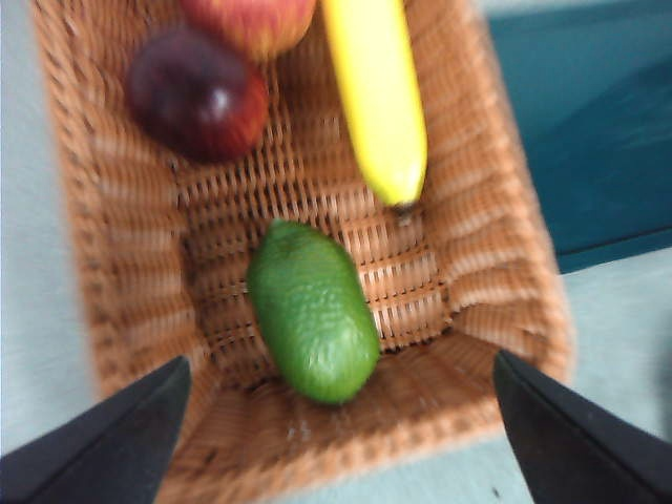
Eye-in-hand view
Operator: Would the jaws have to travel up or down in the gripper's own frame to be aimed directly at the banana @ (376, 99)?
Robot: up
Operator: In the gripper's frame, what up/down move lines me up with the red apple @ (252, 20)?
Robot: 0.093 meters up
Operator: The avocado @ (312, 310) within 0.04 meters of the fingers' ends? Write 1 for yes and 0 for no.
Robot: 0
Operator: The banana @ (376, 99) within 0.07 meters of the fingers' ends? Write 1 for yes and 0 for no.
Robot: 0
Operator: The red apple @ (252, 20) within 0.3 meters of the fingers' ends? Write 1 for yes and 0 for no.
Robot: 1
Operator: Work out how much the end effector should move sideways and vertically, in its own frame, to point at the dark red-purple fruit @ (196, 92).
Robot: 0.064 meters left, 0.063 meters up
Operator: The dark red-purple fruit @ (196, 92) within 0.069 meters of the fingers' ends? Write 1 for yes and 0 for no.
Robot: 0
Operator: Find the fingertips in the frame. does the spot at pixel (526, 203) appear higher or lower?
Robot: higher
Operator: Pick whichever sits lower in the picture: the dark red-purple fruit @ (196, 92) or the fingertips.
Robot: the fingertips
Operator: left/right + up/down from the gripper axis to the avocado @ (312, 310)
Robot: 0.015 meters left, 0.023 meters down
